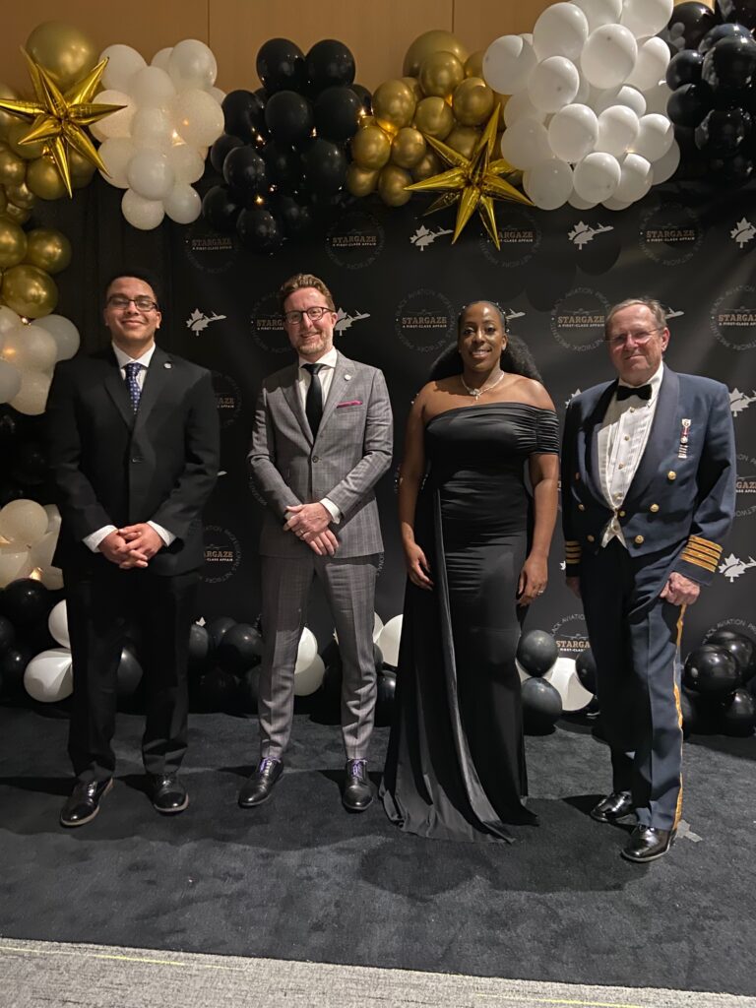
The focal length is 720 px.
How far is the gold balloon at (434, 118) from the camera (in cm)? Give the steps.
Edges: (437, 97), (437, 139)
Actual size: about 20.8 cm
Apparent size = 139 - 97 = 42 px
Depth = focal length * actual size / apparent size = 720 * 20.8 / 42 = 356.6 cm
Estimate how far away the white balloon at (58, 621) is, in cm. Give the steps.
Edges: (62, 599), (67, 649)
Actual size: about 26.8 cm
Apparent size = sqrt((67 - 62)^2 + (649 - 599)^2) = 50 px
Depth = focal length * actual size / apparent size = 720 * 26.8 / 50 = 385.9 cm
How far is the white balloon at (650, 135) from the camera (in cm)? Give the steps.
Edges: (663, 115), (650, 163)
Actual size: about 23.1 cm
Apparent size = sqrt((663 - 650)^2 + (163 - 115)^2) = 50 px
Depth = focal length * actual size / apparent size = 720 * 23.1 / 50 = 332.6 cm
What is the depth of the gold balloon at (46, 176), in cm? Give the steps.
Edges: (35, 159), (55, 200)
Actual size: about 23.9 cm
Apparent size = sqrt((55 - 35)^2 + (200 - 159)^2) = 46 px
Depth = focal length * actual size / apparent size = 720 * 23.9 / 46 = 374.1 cm
